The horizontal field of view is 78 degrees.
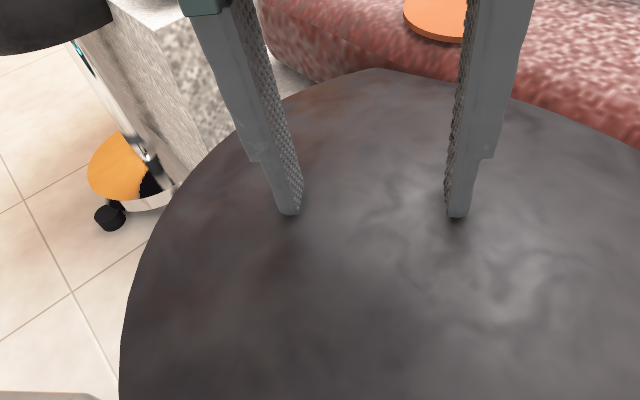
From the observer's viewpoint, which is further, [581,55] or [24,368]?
[24,368]

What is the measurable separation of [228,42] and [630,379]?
7.95 inches

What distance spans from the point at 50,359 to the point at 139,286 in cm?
92.6

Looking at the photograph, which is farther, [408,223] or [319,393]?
[408,223]

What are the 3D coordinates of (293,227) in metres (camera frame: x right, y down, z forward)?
(-0.015, 0.015, 0.223)

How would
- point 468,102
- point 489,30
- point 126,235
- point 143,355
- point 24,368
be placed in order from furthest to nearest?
point 126,235 → point 24,368 → point 143,355 → point 468,102 → point 489,30

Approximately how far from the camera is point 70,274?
1.074 meters

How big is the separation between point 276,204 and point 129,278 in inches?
37.76

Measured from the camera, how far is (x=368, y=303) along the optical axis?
18.6cm

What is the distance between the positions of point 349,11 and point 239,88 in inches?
10.10

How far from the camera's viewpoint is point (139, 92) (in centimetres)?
101.0

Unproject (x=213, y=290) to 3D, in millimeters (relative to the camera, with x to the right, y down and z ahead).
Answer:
(-58, 49, 216)

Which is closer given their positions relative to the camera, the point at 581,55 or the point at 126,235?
the point at 581,55

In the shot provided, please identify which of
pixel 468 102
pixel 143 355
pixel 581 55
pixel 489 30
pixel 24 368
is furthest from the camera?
pixel 24 368

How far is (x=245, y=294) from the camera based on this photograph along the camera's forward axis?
208 mm

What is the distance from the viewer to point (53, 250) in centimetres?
113.3

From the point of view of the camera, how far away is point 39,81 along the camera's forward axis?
172.8cm

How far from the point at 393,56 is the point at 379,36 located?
0.025 metres

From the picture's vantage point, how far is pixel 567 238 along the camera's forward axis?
0.196 meters

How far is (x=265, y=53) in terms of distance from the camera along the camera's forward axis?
0.561ft

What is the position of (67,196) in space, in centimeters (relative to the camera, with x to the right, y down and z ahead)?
(-80.5, -1.1, 126.4)

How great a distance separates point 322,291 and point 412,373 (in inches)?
2.14

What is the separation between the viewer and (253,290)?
20.7cm
